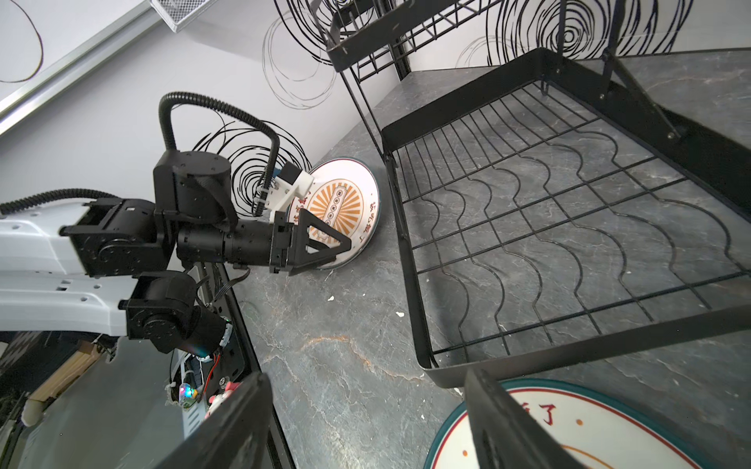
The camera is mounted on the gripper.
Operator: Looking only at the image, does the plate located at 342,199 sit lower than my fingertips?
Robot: No
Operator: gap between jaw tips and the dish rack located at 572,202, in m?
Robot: 0.321 m
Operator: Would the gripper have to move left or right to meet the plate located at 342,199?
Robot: Left
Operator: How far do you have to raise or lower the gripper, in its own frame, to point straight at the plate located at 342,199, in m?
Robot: Down 0.071 m
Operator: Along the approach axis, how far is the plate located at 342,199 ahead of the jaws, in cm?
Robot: 37.6 cm
